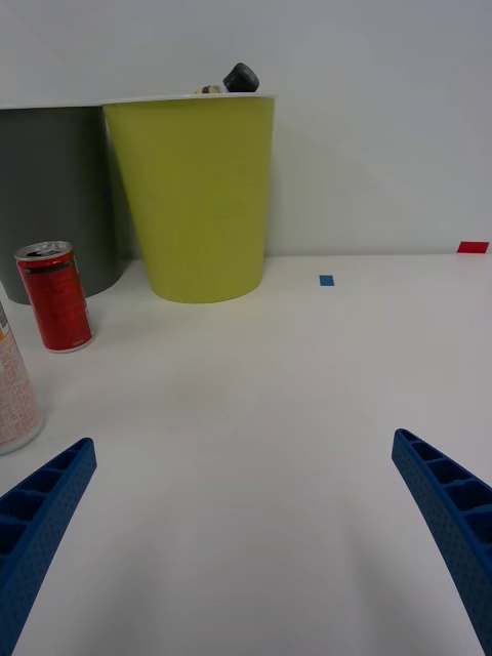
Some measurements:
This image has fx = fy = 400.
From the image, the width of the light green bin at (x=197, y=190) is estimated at 16.7 cm.
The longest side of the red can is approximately 11.3 cm.
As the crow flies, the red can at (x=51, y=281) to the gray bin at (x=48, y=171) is 15.1 cm.
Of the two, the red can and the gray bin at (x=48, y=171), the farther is the gray bin.
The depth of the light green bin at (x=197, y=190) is 43.4 cm.
